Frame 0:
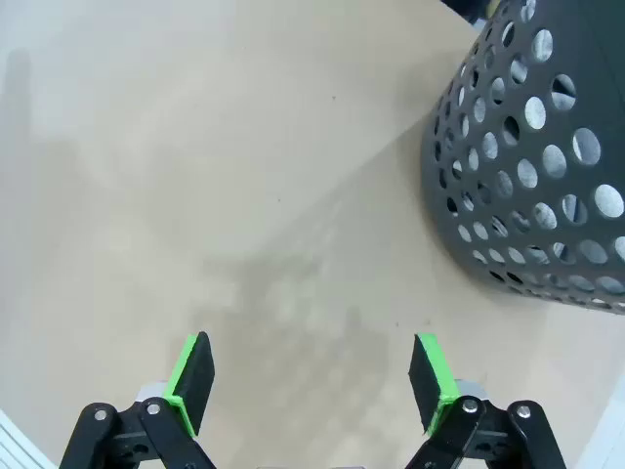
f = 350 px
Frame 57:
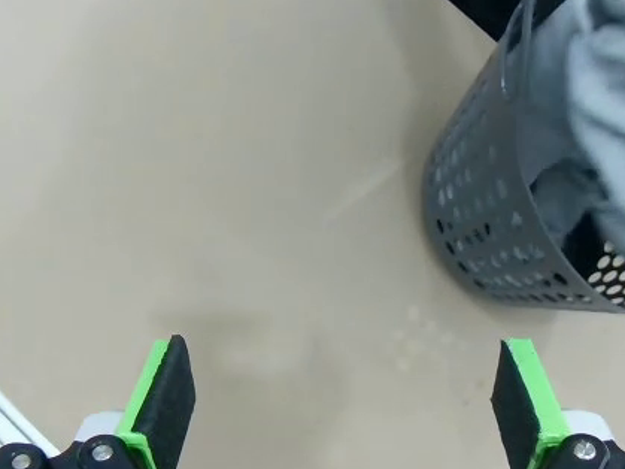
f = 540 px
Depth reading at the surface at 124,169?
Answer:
44.4 centimeters
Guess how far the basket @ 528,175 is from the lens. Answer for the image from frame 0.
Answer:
14.2 centimeters
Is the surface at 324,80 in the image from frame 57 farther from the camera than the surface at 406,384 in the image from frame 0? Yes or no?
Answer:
yes
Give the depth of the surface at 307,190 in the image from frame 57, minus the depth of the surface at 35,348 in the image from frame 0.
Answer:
27.2 centimeters
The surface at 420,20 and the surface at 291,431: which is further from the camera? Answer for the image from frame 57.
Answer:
the surface at 420,20
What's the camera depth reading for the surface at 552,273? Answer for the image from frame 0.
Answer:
15.5 centimeters
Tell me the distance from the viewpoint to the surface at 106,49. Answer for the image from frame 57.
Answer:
46.2 centimeters
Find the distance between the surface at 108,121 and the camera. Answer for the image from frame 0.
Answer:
23.0 centimeters
